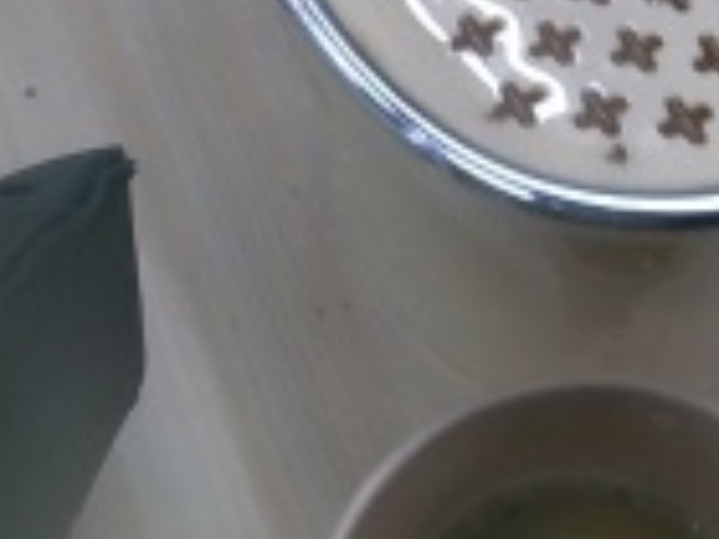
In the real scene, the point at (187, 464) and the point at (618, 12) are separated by 13.8 centimeters, point to point.
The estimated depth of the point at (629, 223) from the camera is 11.1 centimeters.
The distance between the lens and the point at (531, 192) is 11.3 centimeters.
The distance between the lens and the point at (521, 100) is 14.9 centimeters.
